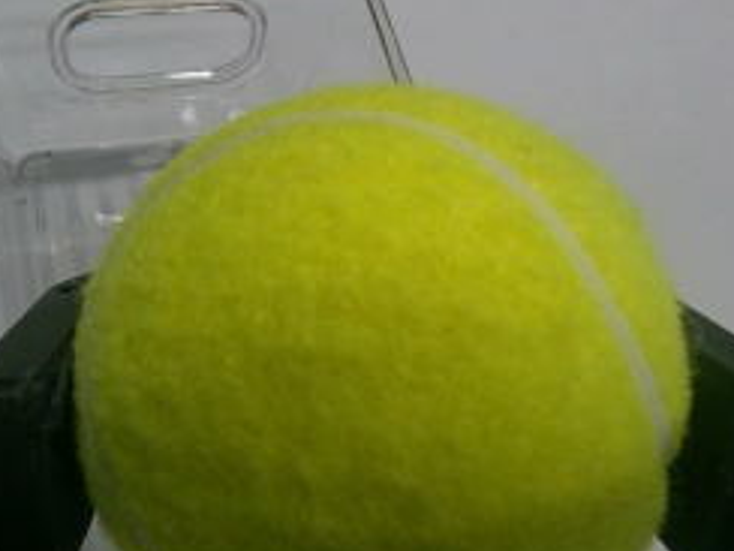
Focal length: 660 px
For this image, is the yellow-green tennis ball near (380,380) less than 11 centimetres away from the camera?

Yes

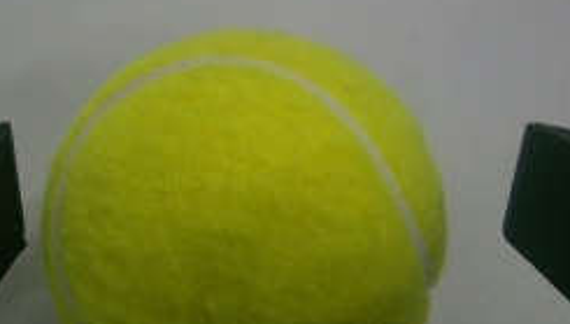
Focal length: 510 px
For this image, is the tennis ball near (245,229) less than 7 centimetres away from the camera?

Yes

